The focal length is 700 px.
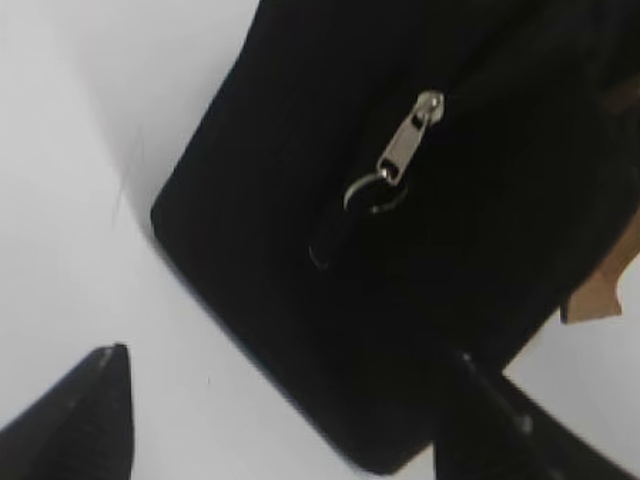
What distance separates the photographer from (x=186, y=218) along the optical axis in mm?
240

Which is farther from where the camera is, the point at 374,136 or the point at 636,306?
the point at 636,306

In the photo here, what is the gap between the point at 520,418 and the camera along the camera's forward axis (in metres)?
0.095

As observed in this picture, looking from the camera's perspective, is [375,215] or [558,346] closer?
[375,215]

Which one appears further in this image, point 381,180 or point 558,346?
point 558,346

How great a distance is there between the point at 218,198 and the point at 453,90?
95 mm

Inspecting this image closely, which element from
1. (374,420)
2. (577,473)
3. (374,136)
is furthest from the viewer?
(374,420)

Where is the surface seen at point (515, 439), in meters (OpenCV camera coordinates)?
(0.024, 0.025, 0.090)

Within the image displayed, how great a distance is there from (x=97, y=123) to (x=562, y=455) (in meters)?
0.241

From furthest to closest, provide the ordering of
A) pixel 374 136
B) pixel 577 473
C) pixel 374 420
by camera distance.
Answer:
pixel 374 420 → pixel 374 136 → pixel 577 473

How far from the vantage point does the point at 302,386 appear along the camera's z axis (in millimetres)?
249

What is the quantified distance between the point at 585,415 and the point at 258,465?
134 mm

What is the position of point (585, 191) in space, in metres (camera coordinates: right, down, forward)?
(0.054, -0.010, 0.147)

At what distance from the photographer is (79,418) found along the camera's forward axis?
0.092 meters

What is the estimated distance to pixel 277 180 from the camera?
0.633ft

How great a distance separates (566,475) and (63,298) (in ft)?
0.675

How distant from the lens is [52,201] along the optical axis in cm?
26.3

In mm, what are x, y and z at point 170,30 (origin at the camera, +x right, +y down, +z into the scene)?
(-68, -95, 311)

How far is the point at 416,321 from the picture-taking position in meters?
0.192

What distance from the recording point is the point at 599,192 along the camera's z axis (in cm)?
14.6

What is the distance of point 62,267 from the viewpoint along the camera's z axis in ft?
0.832

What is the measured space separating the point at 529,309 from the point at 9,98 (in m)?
0.217

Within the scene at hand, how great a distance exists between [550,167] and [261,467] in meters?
0.151
